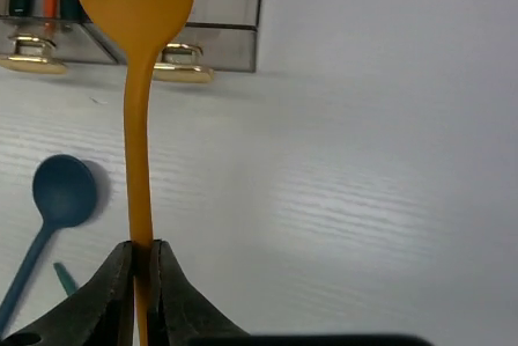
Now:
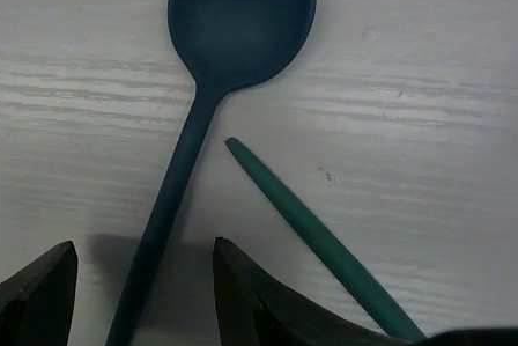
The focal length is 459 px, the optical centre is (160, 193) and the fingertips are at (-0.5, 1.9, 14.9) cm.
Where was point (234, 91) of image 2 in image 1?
[61, 228]
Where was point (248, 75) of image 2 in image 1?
[67, 222]
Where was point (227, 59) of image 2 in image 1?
[57, 212]
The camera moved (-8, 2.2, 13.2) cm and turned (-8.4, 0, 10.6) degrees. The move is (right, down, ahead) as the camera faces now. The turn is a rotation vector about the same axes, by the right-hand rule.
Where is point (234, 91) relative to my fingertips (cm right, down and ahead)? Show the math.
Same point in image 1: (61, 228)
Lens distortion: small
With the camera's turn undone = (61, 228) rotated by (8.4, 0, -10.6) degrees = (63, 179)
Shift in x = 63 - 234 = -171 px
Pixels from centre = 63 - 160 = -97 px
Depth = (focal length * move right - pixels from centre * move ahead) / shift = (459 * (-8) - (-97) * 13.2) / (-171) = (-3672 - (-1280.4)) / (-171) = -2391.6 / (-171) = 14.0 cm
Right of the camera = (x - centre x) * depth / focal length = (234 - 160) * 14.0 / 459 = 2.3 cm
Down from the camera = (y - centre y) * depth / focal length = (91 - 193) * 14.0 / 459 = -3.1 cm
From the fingertips = (right, down, depth) - fingertips = (2.3, -3.1, 14.0) - (-0.5, 1.9, 14.9) = (2.8, -5.0, -0.9) cm
Would closing now pinch that exact spot? no
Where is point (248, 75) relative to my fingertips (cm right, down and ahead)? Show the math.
Same point in image 1: (67, 222)
Lens distortion: small
With the camera's turn undone = (67, 222) rotated by (8.4, 0, -10.6) degrees = (68, 172)
Shift in x = 68 - 248 = -180 px
Pixels from centre = 68 - 160 = -92 px
Depth = (focal length * move right - pixels from centre * move ahead) / shift = (459 * (-8) - (-92) * 13.2) / (-180) = (-3672 - (-1214.4)) / (-180) = -2457.6 / (-180) = 13.7 cm
Right of the camera = (x - centre x) * depth / focal length = (248 - 160) * 13.7 / 459 = 2.6 cm
Down from the camera = (y - centre y) * depth / focal length = (75 - 193) * 13.7 / 459 = -3.5 cm
From the fingertips = (right, down, depth) - fingertips = (2.6, -3.5, 13.7) - (-0.5, 1.9, 14.9) = (3.1, -5.4, -1.2) cm
Would closing now pinch that exact spot? no
